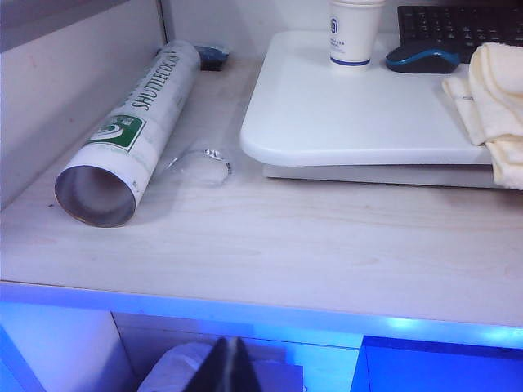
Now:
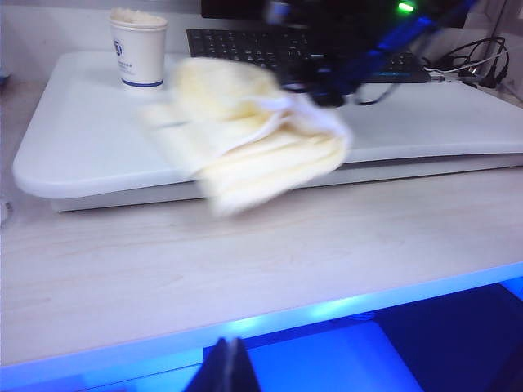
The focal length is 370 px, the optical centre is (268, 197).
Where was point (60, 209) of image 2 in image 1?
[269, 175]
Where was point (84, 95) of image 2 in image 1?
[296, 72]
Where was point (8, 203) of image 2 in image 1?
[228, 164]
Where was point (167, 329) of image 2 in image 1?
[364, 310]
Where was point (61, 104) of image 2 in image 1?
[277, 80]
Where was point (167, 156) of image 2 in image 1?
[376, 136]
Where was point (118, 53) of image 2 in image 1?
[333, 31]
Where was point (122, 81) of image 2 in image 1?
[331, 59]
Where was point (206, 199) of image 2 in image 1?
[404, 186]
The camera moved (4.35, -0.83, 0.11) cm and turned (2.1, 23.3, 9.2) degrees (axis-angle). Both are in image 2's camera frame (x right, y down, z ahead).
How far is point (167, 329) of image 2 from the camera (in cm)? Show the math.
In image 1: (364, 310)
Lens distortion: small
Corrected for the turn = (364, 310) rotated by (-2.1, -23.3, -9.2) degrees = (230, 317)
Shift in x = 230 − 167 = 63 px
Pixels from centre = 230 − 268 = -38 px
Depth = (focal length × move right − pixels from centre × move ahead) / shift = (370 × 4.35 − (-38) × 0.11) / 63 = (1609.5 − (-4.18)) / 63 = 1613.68 / 63 = 25.6 cm
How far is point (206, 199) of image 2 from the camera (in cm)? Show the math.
In image 1: (404, 186)
Lens distortion: small
Corrected for the turn = (404, 186) rotated by (-2.1, -23.3, -9.2) degrees = (246, 191)
Shift in x = 246 − 206 = 40 px
Pixels from centre = 246 − 268 = -22 px
Depth = (focal length × move right − pixels from centre × move ahead) / shift = (370 × 4.35 − (-22) × 0.11) / 40 = (1609.5 − (-2.42)) / 40 = 1611.92 / 40 = 40.3 cm
